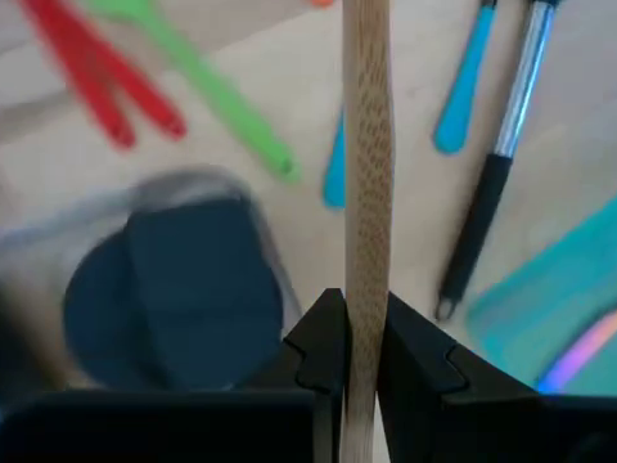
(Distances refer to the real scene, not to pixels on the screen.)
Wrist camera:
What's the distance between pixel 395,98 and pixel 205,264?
6.7 inches.
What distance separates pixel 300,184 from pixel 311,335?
8.7 inches.
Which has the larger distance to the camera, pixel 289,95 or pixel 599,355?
Pixel 599,355.
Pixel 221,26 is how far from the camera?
10.6 inches.
